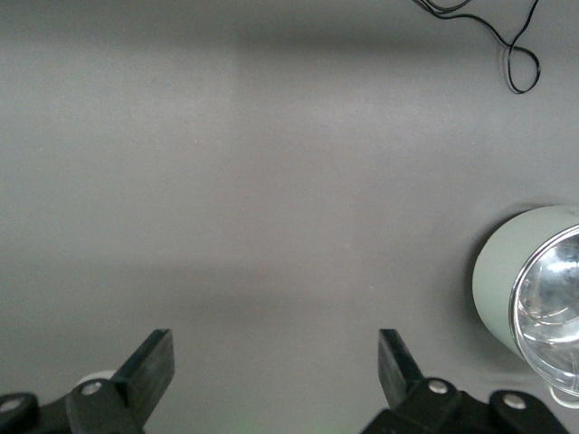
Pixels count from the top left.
### What distance separates pixel column 200, row 239 from pixel column 238, row 268 (cm)?
Approximately 8.3 cm

### How far into the scene is pixel column 98, row 26, counting from the camera (cm)?
Approximately 56.7 cm

### Pixel column 200, row 239 is how far from the camera (cm)?
Approximately 61.1 cm

### Range to pixel column 238, row 268 (cm)?
Approximately 61.5 cm

### Can you tell how far pixel column 174, row 397 is from the camera (cm)?
Approximately 65.9 cm

